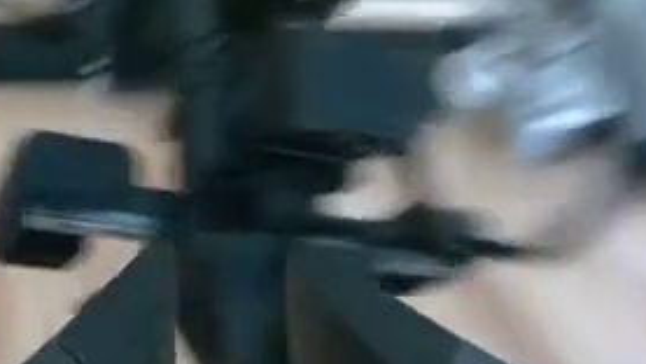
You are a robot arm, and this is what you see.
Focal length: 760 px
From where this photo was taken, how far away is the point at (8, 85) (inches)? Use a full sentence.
From the viewpoint of this photo, the point at (8, 85) is 21.2 inches away.
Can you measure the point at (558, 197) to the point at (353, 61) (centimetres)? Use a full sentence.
The distance separating the point at (558, 197) and the point at (353, 61) is roughly 40.6 centimetres.
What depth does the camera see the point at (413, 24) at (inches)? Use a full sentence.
Measured from the camera, the point at (413, 24) is 29.6 inches away.
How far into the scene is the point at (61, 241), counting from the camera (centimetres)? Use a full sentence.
The distance from the camera to the point at (61, 241) is 24.2 centimetres.
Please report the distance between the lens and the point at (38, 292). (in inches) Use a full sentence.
The z-distance from the camera to the point at (38, 292) is 15.5 inches.
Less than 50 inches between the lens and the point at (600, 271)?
Yes
